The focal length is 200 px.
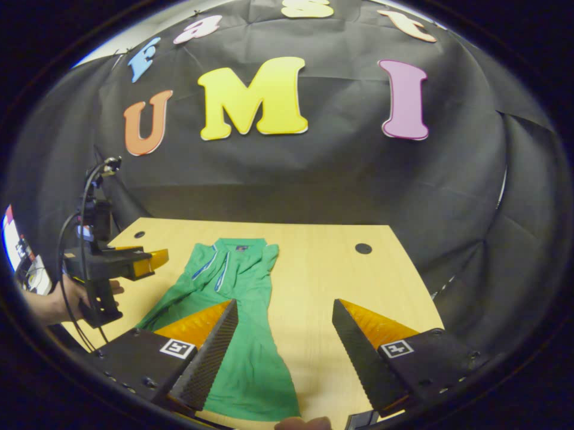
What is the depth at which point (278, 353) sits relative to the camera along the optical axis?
0.26 meters

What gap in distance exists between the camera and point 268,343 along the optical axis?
0.28 m

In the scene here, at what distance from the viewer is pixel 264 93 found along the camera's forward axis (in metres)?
0.44

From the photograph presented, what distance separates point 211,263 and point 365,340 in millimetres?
483

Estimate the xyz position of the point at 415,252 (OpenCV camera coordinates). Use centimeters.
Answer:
(48.3, 15.6, 59.0)

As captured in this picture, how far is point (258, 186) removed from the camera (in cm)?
60.1

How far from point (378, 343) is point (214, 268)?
470mm

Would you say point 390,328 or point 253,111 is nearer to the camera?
point 390,328

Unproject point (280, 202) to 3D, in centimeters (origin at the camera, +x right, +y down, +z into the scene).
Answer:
(-2.3, -4.9, 63.7)

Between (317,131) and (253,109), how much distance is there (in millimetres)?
198

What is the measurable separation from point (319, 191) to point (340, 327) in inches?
20.16

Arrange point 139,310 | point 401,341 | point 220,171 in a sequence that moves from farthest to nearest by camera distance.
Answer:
point 220,171, point 139,310, point 401,341

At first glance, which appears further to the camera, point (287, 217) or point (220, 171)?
point (287, 217)

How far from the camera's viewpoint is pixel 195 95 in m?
0.46

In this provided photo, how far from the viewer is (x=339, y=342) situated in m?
0.27

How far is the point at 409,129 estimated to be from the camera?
1.320ft

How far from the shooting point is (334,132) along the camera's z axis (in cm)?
46.9

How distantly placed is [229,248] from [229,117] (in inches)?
18.01

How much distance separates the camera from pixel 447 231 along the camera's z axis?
50.1cm

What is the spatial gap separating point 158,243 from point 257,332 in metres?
0.51

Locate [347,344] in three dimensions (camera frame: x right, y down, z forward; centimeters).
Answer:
(4.1, 9.9, 9.5)

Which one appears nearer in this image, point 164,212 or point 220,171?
point 220,171

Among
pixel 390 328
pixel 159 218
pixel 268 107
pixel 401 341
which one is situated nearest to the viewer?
pixel 401 341
